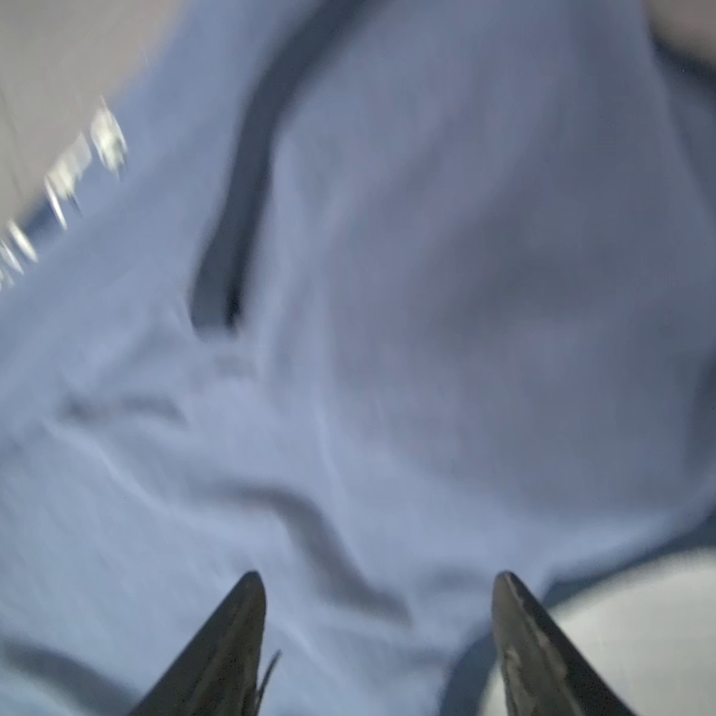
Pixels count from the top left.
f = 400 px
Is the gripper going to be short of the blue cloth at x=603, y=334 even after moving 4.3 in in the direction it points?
Nope
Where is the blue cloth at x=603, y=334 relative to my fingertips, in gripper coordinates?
Move 7.6 cm right, 3.3 cm up and 6.4 cm forward.
